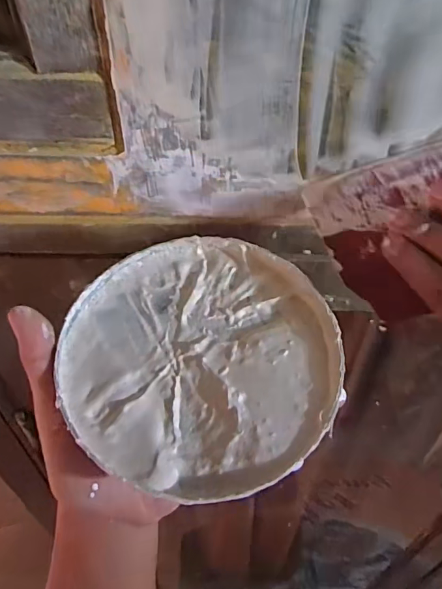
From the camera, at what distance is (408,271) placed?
26.3 cm

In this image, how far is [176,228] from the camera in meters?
0.348

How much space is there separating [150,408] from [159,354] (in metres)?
0.033

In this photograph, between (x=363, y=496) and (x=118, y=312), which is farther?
(x=363, y=496)

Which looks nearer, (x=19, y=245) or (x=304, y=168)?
(x=304, y=168)

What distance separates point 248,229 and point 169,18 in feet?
0.489

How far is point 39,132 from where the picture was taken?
0.968ft

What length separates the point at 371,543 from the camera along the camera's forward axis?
1.898 metres

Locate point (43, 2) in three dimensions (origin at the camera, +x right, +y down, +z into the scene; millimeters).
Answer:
(-94, -155, 245)

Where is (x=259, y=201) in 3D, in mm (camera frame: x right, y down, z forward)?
(27, -66, 327)

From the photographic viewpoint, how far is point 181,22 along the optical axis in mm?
246

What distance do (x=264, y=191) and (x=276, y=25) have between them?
105mm

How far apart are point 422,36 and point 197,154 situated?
142mm

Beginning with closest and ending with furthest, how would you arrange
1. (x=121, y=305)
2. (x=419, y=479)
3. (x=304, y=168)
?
(x=121, y=305) → (x=304, y=168) → (x=419, y=479)

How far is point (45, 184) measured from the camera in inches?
12.58

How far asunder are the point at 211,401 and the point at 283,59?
191 millimetres

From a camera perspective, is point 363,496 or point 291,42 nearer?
point 291,42

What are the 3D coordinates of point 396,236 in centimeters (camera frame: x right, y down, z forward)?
(10.3, -3.4, 27.1)

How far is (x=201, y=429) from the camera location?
235mm

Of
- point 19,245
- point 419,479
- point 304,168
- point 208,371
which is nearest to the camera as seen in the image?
point 208,371

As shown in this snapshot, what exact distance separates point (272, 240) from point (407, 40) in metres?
0.153

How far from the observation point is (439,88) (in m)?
0.266

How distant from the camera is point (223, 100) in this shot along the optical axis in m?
0.275
